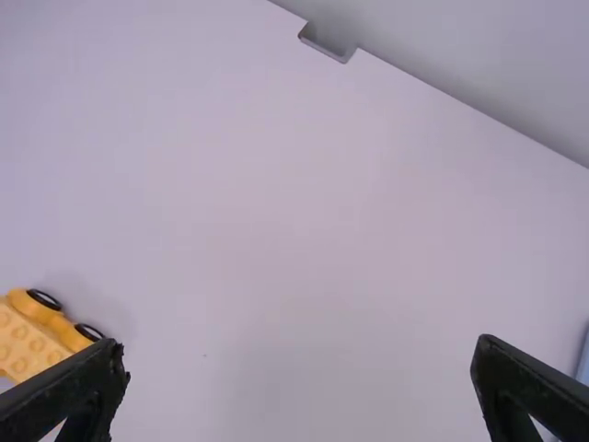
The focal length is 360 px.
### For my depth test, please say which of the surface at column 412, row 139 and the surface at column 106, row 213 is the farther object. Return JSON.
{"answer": "surface at column 412, row 139"}

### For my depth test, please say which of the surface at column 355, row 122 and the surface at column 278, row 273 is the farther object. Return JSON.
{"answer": "surface at column 355, row 122"}

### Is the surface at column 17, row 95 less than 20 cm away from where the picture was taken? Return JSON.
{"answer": false}

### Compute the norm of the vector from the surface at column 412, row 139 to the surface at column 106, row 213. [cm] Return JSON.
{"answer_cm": 31.1}

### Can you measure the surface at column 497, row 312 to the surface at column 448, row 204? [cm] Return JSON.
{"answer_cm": 11.0}

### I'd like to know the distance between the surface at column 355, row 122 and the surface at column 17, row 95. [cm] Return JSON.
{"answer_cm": 34.0}

